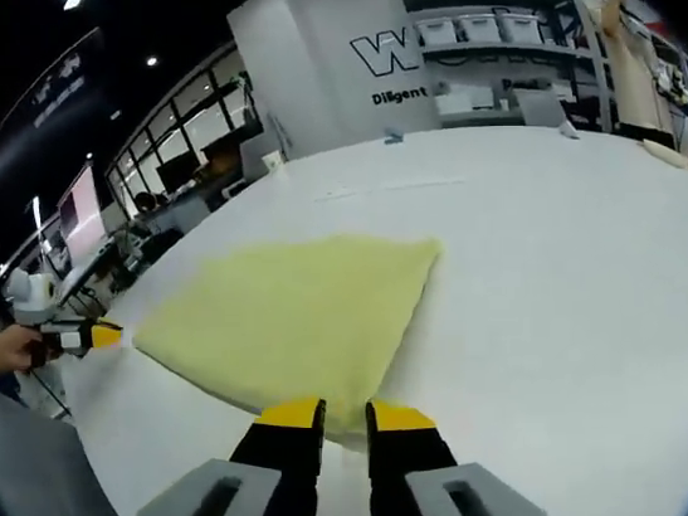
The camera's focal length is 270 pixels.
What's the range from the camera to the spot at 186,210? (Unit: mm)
Approximately 2109 mm.

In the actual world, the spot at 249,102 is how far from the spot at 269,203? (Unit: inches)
Approximately 89.1 in.

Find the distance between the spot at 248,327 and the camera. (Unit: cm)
Approximately 24.2 cm.

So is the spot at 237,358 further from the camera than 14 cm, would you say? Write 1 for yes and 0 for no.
1

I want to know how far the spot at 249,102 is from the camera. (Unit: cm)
Approximately 221.8 cm.

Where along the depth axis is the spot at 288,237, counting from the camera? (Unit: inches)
Approximately 16.1 in.

